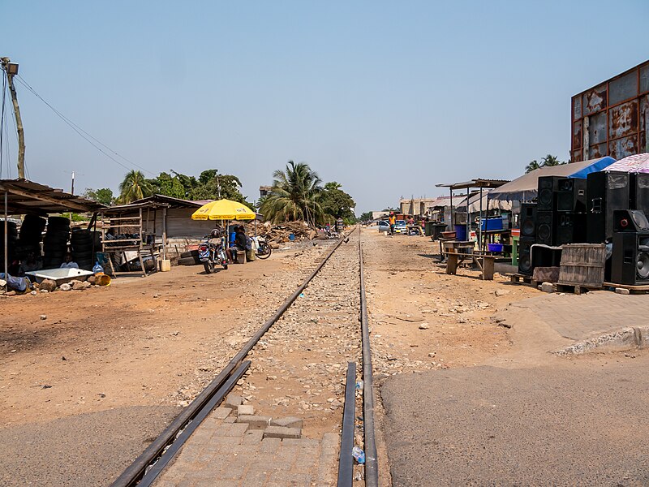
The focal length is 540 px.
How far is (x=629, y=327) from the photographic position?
6.43 meters

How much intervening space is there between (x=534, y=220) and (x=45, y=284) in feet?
38.1

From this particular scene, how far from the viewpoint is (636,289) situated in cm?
947

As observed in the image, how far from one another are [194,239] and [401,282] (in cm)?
1073

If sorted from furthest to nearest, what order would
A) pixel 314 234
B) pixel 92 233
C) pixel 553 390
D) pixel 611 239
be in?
pixel 314 234 > pixel 92 233 > pixel 611 239 > pixel 553 390

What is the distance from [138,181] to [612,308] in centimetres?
5148

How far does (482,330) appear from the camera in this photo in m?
7.86

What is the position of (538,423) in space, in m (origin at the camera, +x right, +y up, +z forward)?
(1.67, -1.40, 4.19)

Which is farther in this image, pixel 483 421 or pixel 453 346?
pixel 453 346

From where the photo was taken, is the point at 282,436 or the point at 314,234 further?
the point at 314,234

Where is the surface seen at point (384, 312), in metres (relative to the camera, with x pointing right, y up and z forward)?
(1.06, -1.22, 9.58)

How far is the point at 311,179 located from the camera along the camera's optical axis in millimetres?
48938

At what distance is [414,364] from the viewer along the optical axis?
6152 mm

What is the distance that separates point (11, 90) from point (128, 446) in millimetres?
21316

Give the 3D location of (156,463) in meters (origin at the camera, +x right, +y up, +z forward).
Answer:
(-1.12, -1.46, 3.58)

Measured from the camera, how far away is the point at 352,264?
20047 millimetres

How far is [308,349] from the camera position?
691cm

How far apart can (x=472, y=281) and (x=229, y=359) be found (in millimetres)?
8845

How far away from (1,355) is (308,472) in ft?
16.9

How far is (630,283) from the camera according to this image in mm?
9750

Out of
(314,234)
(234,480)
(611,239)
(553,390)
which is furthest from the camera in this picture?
(314,234)

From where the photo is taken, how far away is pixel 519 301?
31.2 feet
